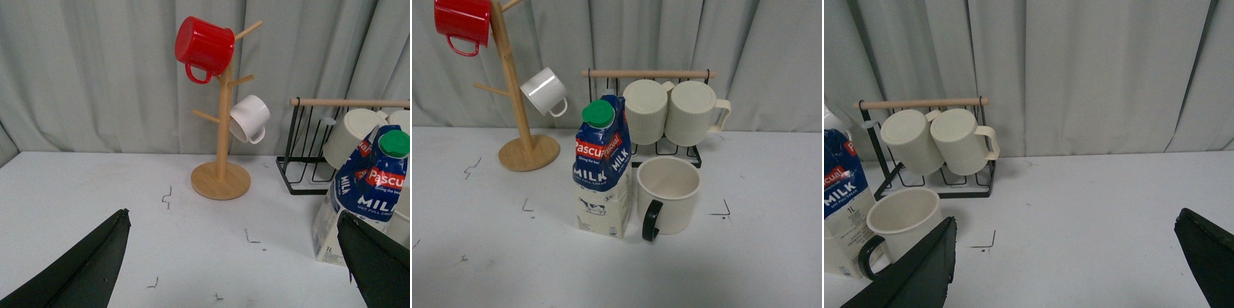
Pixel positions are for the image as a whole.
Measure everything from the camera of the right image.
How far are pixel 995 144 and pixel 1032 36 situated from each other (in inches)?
7.96

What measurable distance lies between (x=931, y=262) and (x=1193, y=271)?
0.086 m

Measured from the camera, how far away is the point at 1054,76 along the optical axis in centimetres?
52.2

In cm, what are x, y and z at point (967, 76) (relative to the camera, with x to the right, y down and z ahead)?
(-11.7, -14.8, 51.9)

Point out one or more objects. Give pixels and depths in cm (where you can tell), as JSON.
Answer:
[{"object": "cup", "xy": [901, 225]}, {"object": "milk", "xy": [840, 209], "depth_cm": 32.6}]

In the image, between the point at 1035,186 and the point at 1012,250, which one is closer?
the point at 1012,250

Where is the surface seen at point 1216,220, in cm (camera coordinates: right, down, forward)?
(32.1, 11.4, 44.9)

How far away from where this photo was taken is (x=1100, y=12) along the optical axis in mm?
461

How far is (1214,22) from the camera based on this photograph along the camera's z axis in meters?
0.465

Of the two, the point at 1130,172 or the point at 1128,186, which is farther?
the point at 1130,172

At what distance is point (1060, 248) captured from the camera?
0.410 m

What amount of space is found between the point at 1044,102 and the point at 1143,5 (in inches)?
9.56

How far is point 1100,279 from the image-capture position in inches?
14.25

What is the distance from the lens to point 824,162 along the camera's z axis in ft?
0.992

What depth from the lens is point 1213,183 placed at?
540 mm

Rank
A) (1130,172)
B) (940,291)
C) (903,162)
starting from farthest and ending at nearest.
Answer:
(1130,172), (903,162), (940,291)

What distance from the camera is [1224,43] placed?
480 millimetres

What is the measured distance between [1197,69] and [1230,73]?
0.064 meters
